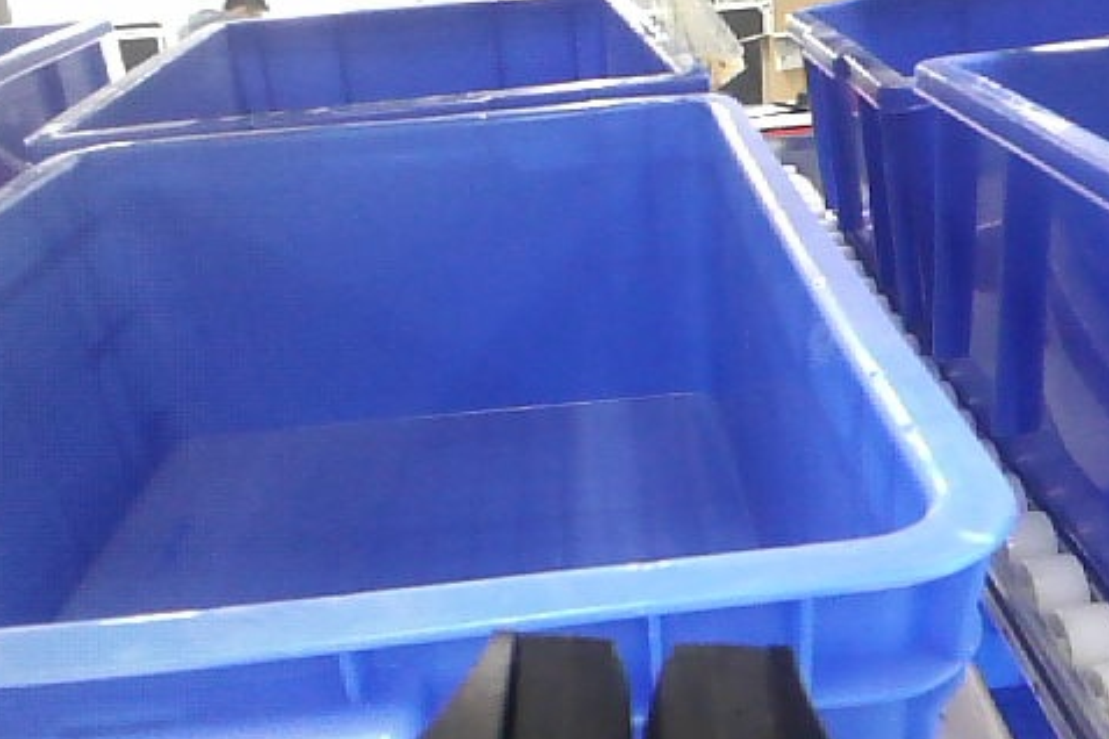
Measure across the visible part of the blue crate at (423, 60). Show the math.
Real size ≈ 35.3 cm
Edges: (107, 92), (656, 38)
Apparent size = √((656 - 107)² + (92 - 38)²) = 552 px
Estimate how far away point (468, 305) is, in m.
0.598
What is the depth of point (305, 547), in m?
0.526
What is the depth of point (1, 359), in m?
0.461
